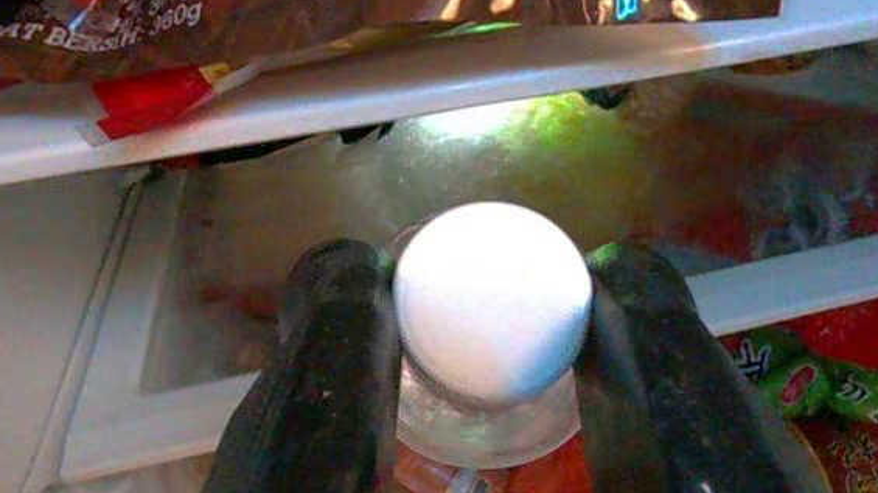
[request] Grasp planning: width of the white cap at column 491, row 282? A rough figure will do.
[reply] 3cm.
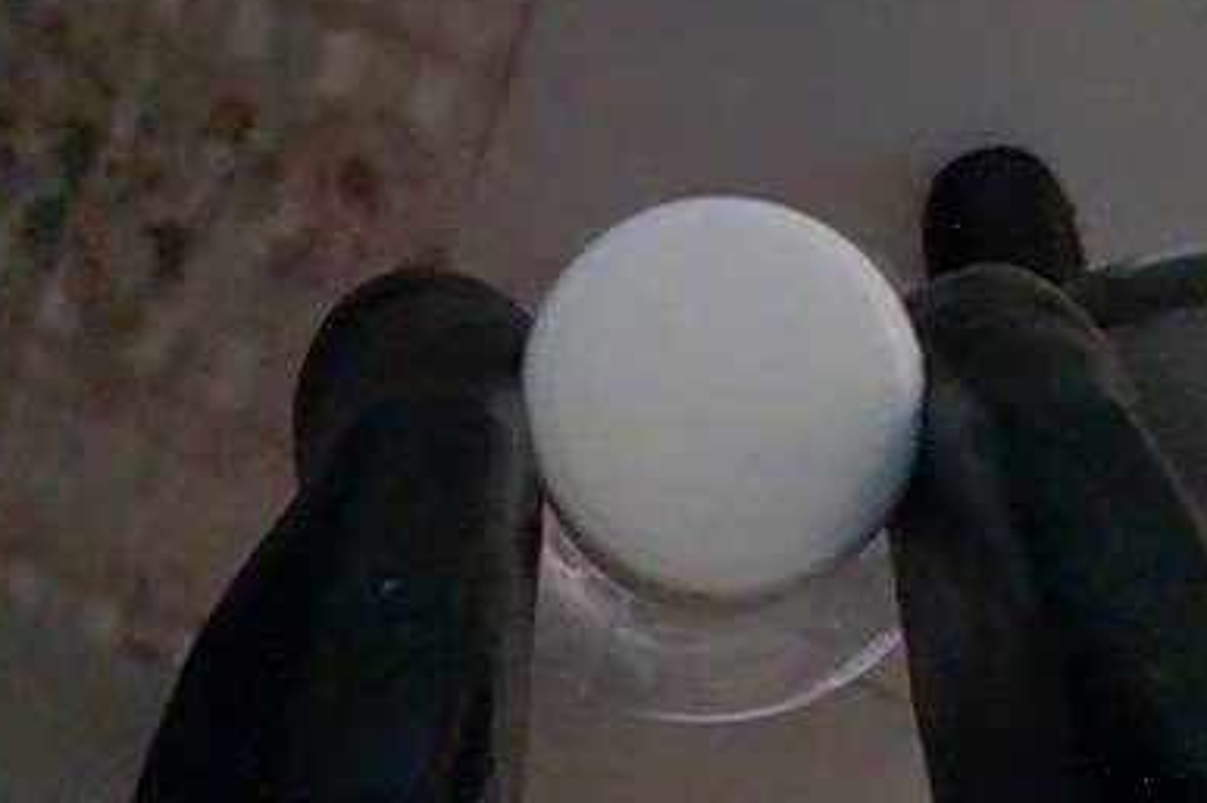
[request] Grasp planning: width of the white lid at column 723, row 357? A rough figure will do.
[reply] 3cm.
